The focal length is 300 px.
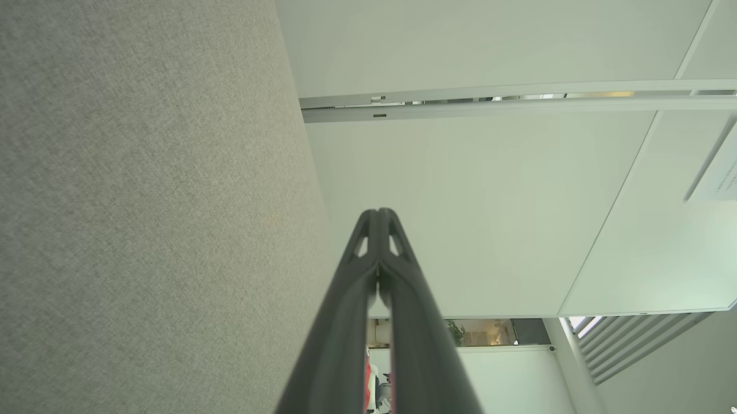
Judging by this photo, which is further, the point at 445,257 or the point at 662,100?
the point at 445,257

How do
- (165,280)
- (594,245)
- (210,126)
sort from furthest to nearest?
(594,245) → (210,126) → (165,280)

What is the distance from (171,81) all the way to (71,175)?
0.087 metres

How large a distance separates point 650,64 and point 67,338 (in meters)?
1.053

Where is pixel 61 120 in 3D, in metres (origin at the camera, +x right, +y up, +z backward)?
(-0.141, 0.040, -0.128)

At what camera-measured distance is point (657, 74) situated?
68.5 cm

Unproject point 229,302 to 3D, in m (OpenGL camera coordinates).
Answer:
(-0.122, -0.084, -0.259)

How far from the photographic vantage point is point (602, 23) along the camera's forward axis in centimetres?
62.0

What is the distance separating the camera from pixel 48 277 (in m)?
0.129

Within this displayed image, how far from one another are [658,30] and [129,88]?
95.1 cm

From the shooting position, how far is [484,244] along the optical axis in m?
1.108

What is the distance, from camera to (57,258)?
0.431ft

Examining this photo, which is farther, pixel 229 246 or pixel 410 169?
pixel 410 169

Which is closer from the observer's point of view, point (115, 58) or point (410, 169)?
point (115, 58)

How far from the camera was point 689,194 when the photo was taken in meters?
0.910

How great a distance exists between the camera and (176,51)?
19.1cm

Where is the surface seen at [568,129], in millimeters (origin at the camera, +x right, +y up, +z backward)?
(543, 211, -797)

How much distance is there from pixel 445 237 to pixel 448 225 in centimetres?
5.8

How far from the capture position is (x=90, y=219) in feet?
0.473

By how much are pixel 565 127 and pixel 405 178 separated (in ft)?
1.489

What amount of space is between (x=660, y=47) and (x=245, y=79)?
0.892 meters

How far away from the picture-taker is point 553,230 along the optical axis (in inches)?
41.21

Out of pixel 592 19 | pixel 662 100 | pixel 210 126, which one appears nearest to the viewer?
pixel 210 126
